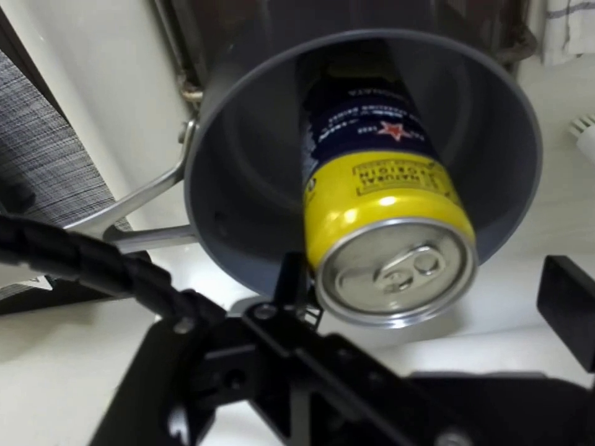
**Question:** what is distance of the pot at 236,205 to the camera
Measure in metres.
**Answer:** ~0.262 m

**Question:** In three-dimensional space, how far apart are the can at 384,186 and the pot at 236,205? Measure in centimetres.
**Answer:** ~13.9 cm

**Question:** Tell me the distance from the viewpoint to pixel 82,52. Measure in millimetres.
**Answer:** ~273 mm

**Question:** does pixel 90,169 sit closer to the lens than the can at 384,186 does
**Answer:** no

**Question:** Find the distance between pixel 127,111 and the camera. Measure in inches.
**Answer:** ~11.8 in

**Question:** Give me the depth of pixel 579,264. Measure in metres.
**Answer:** ~0.362 m

